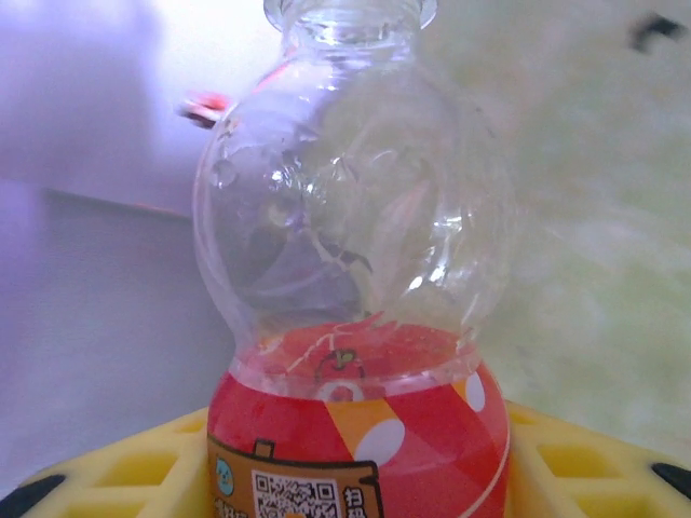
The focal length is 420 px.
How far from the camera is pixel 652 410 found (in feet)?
0.664

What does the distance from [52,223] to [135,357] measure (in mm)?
86

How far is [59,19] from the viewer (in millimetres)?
297

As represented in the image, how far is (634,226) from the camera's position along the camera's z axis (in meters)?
0.213

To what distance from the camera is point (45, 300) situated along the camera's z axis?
20.0 cm

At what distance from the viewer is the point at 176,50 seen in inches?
13.48

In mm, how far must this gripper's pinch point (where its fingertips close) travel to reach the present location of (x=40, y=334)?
177

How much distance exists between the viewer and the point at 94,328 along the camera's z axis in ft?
0.694

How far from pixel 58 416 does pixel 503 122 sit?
0.965ft

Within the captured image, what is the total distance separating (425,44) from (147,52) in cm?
22.2

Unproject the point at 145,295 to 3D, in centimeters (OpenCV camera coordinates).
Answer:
(-11.5, 2.0, 23.6)

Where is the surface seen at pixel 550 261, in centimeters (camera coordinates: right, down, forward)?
(11.7, 0.1, 24.3)

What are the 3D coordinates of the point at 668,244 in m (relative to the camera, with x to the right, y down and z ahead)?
(0.156, -0.007, 0.202)

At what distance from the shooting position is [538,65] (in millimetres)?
256

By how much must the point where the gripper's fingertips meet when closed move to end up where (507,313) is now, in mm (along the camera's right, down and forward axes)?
(97, -3, 167)

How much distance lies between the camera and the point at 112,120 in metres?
0.356

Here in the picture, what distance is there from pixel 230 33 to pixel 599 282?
0.336 metres

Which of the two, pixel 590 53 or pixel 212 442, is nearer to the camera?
pixel 212 442

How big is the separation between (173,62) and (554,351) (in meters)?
0.359

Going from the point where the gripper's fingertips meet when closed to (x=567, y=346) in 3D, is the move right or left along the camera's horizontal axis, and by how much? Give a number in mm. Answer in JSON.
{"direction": "right", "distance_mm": 120}

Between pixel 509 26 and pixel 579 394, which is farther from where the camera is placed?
pixel 509 26

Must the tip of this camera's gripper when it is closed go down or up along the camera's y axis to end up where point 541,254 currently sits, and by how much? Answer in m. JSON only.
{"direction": "up", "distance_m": 0.040}

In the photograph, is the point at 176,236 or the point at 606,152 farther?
the point at 176,236

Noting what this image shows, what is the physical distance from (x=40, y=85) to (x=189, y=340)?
241 mm

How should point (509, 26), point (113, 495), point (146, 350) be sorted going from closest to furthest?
point (113, 495) < point (146, 350) < point (509, 26)

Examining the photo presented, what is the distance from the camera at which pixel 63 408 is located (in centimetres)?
19.2

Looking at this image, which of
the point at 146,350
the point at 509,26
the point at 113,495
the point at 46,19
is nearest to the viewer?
the point at 113,495
